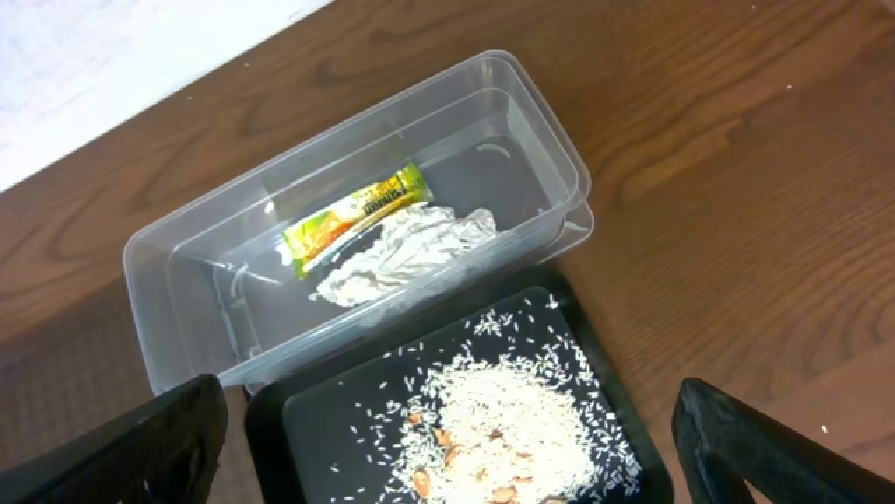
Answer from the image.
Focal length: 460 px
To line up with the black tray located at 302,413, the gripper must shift left.
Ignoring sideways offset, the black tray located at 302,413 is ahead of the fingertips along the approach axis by 21.3 cm.
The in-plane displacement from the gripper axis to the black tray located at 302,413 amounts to 11.8 cm to the left and 20.9 cm down.
